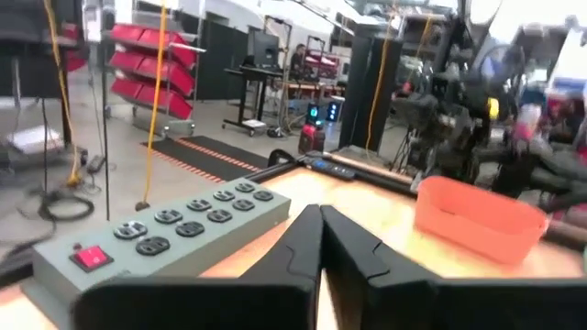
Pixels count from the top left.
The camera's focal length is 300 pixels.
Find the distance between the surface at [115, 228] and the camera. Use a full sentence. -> The camera is separated from the surface at [115, 228] by 0.344 m.
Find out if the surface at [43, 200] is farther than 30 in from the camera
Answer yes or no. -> yes
